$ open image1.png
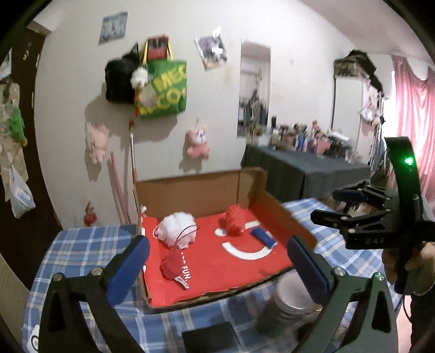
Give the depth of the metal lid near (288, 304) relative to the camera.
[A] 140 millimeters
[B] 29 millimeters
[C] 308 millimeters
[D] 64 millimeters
A
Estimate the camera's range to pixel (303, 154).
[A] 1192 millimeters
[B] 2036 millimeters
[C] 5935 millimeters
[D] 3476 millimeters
A
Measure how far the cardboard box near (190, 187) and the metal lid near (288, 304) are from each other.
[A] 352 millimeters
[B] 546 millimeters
A
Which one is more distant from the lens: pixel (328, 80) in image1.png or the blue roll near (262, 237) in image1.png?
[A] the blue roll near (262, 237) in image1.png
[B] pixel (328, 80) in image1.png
B
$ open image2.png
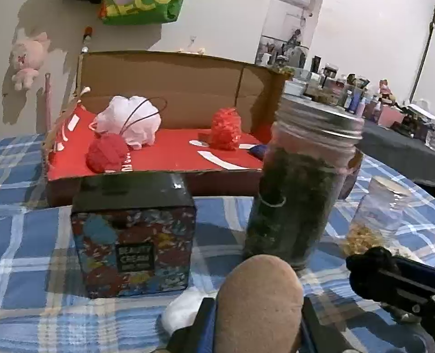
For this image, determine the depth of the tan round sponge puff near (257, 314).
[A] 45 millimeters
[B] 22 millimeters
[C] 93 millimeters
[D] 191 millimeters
C
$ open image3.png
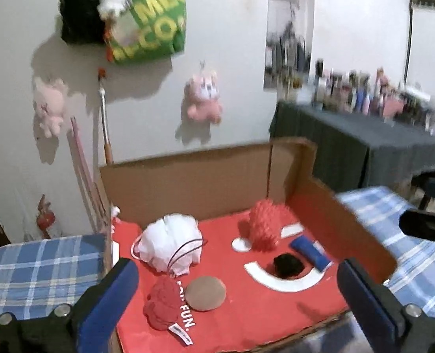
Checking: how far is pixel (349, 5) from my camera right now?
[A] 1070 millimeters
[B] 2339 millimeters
A
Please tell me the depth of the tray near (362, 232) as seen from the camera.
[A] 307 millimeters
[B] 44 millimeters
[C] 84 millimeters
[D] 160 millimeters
A
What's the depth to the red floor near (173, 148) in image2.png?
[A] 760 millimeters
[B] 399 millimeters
B
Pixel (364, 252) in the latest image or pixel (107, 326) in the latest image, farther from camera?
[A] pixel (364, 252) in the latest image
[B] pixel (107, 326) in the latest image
A
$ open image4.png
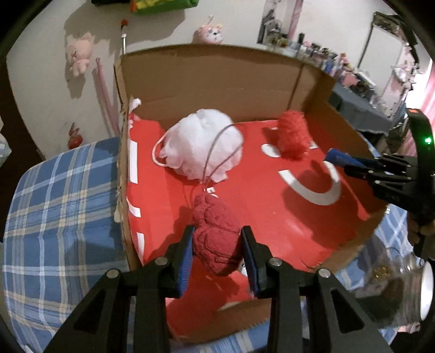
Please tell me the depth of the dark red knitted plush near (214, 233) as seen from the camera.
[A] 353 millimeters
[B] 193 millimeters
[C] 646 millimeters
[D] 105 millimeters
D
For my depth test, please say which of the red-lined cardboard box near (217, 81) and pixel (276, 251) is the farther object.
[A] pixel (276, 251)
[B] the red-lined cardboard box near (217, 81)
B
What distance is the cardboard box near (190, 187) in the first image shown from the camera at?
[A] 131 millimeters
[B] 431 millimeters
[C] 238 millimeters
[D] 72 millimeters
B
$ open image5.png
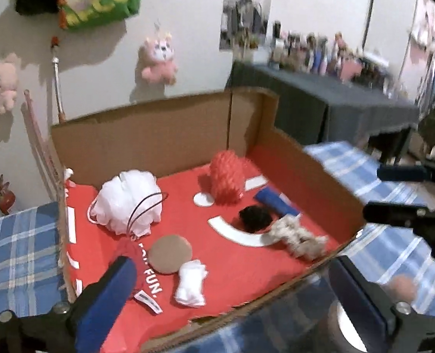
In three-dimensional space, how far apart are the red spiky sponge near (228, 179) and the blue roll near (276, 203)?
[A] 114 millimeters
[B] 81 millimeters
B
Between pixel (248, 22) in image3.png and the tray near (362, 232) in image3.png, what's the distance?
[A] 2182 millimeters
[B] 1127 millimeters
B
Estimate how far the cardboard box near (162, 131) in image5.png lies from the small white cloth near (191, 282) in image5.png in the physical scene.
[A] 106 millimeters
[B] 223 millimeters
B
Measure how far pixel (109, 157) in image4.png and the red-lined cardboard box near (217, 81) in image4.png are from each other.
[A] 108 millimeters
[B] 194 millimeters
B
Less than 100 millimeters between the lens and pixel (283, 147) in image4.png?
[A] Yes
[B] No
B
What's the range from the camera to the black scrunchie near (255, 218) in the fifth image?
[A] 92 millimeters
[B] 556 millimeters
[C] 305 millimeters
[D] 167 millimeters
C
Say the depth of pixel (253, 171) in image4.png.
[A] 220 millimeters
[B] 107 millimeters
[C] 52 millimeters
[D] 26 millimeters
A
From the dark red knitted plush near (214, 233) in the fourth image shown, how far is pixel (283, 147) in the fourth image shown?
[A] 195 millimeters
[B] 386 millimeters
A
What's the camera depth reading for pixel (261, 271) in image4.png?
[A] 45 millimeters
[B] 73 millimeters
B
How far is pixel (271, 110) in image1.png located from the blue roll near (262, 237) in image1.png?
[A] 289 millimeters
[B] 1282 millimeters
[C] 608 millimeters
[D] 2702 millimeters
B
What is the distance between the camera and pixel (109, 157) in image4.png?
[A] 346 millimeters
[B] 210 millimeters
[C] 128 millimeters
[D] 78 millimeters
B
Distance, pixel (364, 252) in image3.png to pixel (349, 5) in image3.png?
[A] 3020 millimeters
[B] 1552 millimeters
B
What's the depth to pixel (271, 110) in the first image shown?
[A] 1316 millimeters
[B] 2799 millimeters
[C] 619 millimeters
A
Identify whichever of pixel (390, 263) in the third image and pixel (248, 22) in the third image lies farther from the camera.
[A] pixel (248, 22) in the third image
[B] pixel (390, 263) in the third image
A
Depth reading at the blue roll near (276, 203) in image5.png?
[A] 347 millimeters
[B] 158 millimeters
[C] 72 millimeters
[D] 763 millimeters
A
